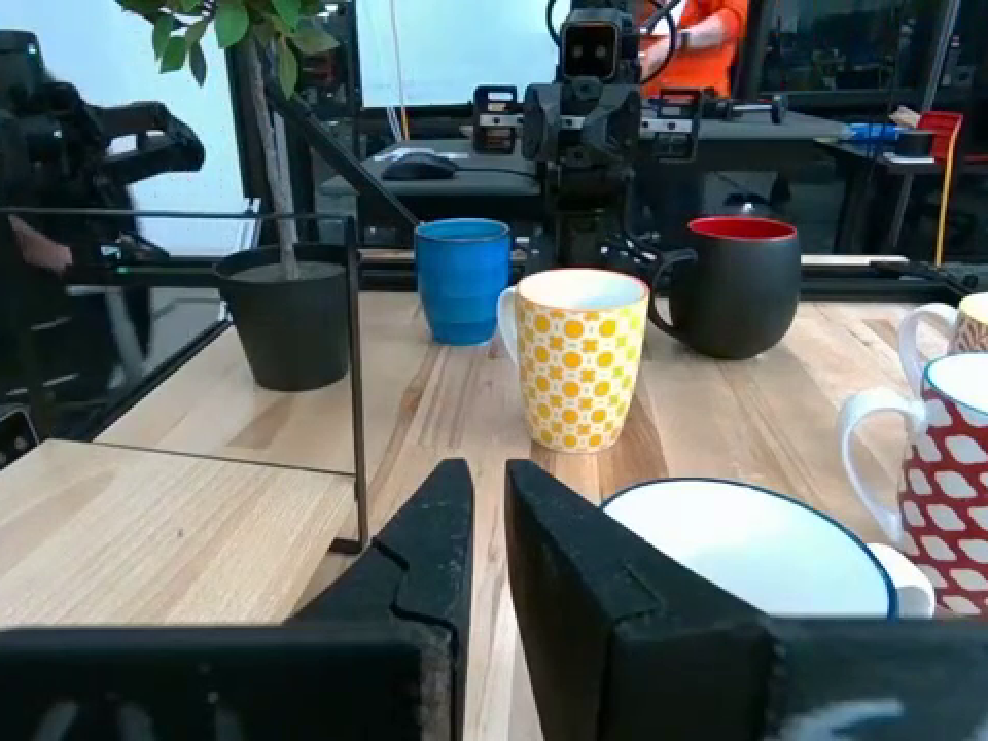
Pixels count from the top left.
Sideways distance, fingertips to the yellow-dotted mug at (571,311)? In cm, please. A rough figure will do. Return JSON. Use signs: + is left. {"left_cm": -7}
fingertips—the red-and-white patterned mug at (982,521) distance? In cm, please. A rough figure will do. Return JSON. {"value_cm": 29}
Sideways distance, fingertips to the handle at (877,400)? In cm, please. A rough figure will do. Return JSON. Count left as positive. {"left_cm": -20}
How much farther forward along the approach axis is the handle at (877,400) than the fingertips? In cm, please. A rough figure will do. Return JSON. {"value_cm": 19}
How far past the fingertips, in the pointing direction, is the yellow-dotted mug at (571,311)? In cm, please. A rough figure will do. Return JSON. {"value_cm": 29}
